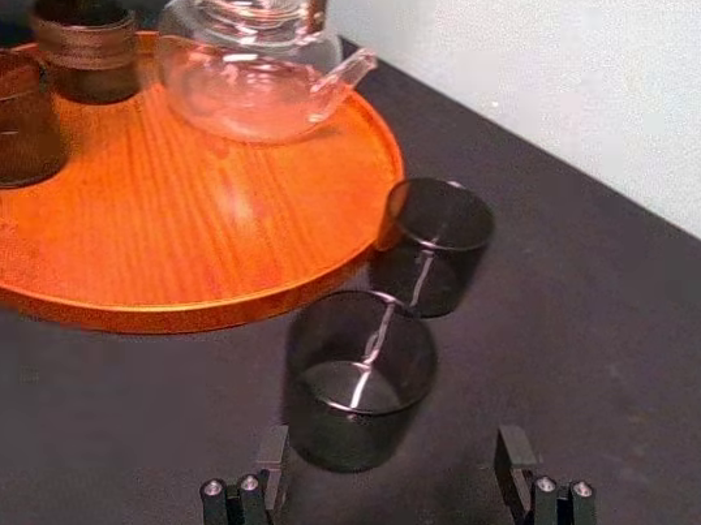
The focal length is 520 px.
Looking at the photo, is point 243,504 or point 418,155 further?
point 418,155

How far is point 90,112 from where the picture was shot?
0.404 metres

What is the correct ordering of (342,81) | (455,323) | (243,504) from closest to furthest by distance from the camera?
(243,504)
(455,323)
(342,81)

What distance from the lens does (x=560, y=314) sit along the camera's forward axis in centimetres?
32.7

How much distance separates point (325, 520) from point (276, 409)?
5.7 centimetres

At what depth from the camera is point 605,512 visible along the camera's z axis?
233 millimetres

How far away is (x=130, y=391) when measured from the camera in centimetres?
24.6

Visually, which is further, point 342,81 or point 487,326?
point 342,81

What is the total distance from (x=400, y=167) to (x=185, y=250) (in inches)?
6.81

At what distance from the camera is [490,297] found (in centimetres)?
32.8

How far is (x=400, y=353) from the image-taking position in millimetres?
255

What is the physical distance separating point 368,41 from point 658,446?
494 mm

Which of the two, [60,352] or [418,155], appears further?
[418,155]

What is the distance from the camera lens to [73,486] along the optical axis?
0.211 m

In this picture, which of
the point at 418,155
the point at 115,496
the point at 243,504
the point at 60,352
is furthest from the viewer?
the point at 418,155

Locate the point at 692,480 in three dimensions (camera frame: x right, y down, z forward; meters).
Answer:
(0.179, 0.114, 0.253)

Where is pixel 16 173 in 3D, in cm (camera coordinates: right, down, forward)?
(-20.3, -5.4, 32.3)

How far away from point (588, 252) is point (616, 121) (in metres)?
0.136

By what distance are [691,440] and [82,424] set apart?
1.028 feet

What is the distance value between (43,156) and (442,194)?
0.821ft

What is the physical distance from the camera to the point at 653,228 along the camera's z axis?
16.38 inches

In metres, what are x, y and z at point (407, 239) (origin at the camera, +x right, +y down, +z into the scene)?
(0.031, -0.013, 0.280)

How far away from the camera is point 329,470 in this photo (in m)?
0.231
